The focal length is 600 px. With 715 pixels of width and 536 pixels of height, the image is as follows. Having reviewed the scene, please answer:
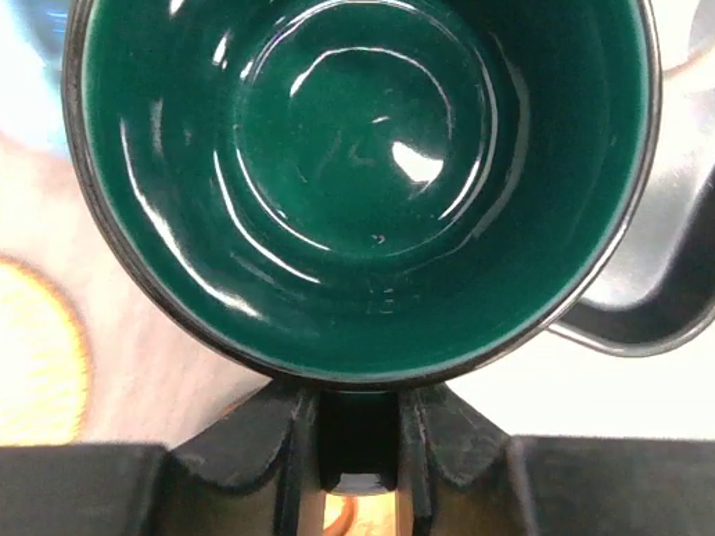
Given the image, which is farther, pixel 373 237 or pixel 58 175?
pixel 58 175

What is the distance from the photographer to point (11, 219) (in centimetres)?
25.3

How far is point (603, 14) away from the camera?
97mm

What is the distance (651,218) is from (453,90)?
0.522ft

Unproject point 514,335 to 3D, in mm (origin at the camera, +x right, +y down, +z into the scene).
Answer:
(26, 11, 97)

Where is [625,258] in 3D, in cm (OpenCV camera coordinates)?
(11.4, -0.4, 25.1)

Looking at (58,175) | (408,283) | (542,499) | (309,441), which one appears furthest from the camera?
(58,175)

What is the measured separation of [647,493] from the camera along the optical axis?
0.032 meters

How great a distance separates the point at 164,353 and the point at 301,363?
0.176 m

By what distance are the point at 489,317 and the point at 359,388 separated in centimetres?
2.5

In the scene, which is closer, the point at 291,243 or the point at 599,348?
the point at 291,243

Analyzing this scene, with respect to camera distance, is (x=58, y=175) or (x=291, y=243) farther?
(x=58, y=175)

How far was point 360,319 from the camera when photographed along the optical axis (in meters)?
0.115

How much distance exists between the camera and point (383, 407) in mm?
97

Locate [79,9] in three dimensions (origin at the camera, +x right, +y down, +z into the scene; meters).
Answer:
(-0.043, -0.040, 0.093)

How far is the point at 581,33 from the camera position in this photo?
0.102 m

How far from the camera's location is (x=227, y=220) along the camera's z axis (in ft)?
0.409

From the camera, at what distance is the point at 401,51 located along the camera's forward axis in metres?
0.128

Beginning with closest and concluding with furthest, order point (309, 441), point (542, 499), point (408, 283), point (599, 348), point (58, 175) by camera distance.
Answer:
1. point (542, 499)
2. point (309, 441)
3. point (408, 283)
4. point (599, 348)
5. point (58, 175)

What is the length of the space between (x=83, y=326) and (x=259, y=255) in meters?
0.165

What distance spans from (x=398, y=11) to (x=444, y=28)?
0.010 metres

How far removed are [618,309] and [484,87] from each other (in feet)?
0.522

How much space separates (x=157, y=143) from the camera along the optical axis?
0.364 feet
